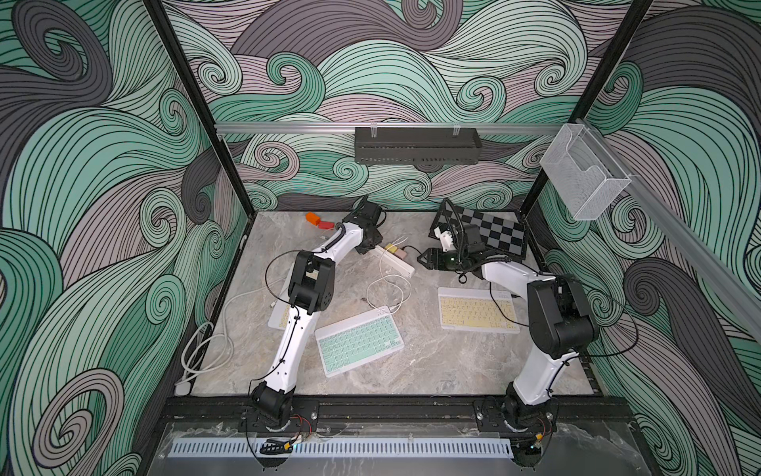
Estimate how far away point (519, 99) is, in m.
0.919
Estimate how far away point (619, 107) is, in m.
0.800
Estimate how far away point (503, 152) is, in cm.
106.6
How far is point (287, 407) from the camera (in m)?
0.669
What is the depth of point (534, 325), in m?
0.529
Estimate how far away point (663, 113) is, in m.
0.677
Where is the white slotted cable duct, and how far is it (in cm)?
(179, 448), 70.9 cm
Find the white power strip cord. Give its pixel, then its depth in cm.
(182, 389), 79.4 cm
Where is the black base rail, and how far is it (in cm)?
(401, 410), 77.0 cm
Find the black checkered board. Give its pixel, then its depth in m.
(505, 234), 1.109 m
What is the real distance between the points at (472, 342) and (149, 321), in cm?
88.4
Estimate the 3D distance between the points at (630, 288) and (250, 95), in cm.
123.3
